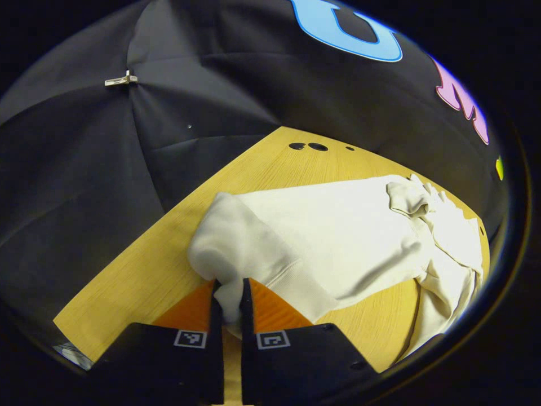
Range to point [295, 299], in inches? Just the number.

4.9

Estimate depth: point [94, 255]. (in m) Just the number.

0.327

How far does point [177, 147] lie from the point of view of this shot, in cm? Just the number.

47.2

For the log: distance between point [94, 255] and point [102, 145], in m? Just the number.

0.378

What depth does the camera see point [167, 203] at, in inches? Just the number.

20.3

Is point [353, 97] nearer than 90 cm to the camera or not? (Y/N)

Y

